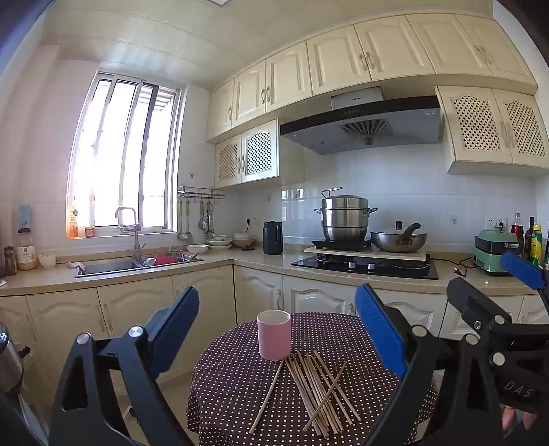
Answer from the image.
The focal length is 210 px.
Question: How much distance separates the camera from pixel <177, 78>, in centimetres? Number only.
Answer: 142.0

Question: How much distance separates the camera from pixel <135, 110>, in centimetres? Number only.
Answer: 126.0

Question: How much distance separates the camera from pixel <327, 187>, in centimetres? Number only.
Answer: 151.3

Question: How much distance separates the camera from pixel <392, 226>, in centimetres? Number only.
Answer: 123.0

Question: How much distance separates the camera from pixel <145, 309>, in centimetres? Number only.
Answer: 85.0

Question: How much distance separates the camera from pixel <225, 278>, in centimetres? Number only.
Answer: 127.0

